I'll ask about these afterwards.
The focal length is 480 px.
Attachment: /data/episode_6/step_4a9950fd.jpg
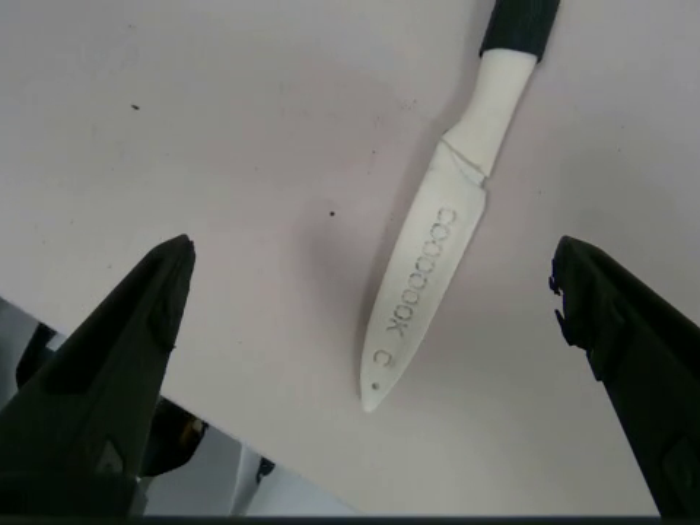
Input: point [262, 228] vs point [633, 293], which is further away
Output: point [262, 228]
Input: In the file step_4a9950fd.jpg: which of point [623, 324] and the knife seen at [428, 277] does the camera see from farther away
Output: knife seen at [428, 277]
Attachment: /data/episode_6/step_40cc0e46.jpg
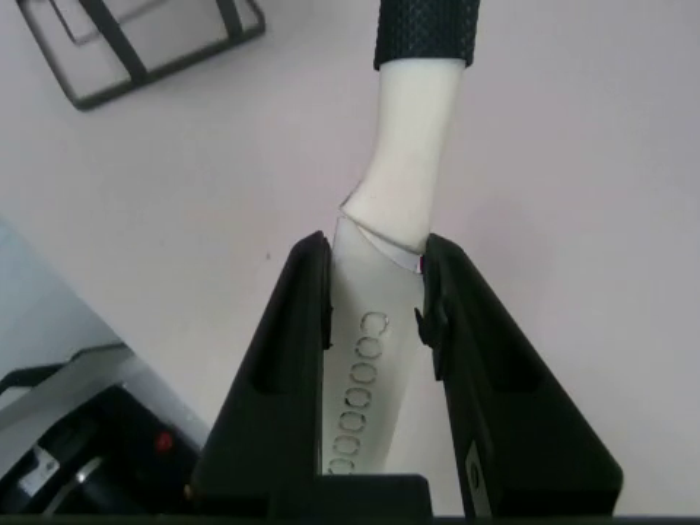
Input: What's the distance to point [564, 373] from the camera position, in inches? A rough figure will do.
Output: 11
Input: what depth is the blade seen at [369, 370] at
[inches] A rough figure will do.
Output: 5
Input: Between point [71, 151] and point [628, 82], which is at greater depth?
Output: point [628, 82]
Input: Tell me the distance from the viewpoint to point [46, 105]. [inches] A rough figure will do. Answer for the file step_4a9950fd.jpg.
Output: 7
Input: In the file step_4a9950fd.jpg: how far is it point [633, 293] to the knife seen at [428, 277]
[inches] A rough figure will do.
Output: 4
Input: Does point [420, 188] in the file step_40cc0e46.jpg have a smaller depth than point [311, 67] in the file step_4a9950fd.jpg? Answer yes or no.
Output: yes
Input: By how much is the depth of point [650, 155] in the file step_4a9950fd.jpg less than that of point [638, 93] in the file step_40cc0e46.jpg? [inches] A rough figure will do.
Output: 7
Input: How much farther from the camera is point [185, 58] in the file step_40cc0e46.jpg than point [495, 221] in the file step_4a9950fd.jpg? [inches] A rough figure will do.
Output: 6
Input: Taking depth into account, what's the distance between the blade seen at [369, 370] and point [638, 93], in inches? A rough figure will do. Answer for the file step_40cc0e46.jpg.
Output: 14
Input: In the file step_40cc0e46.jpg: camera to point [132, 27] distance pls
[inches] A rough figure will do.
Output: 14
